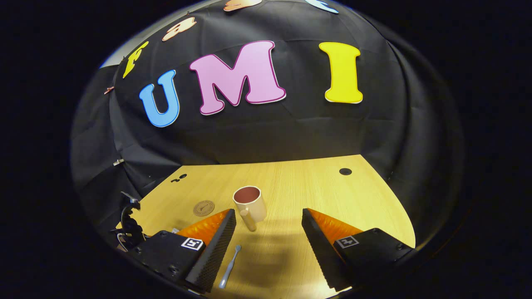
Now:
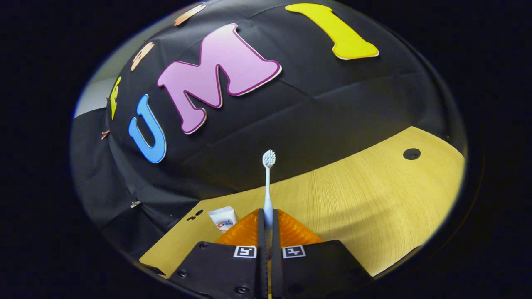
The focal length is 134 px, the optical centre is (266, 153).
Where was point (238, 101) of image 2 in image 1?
[249, 106]
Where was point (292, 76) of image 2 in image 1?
[290, 102]
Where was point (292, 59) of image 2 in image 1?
[296, 91]
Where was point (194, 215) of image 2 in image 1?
[178, 178]
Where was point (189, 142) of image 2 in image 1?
[201, 120]
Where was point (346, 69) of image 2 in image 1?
[327, 107]
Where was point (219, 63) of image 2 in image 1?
[247, 74]
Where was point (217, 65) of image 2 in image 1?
[246, 76]
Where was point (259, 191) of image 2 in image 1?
[237, 168]
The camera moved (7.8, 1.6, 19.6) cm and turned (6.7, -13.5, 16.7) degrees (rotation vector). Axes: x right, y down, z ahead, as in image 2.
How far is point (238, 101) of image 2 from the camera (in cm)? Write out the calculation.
In image 1: (249, 106)
Lens distortion: too large to triangulate
Depth by eye ≈ 32.1 cm
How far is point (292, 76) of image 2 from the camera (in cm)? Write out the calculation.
In image 1: (290, 102)
Lens distortion: too large to triangulate
Depth by eye ≈ 26.9 cm
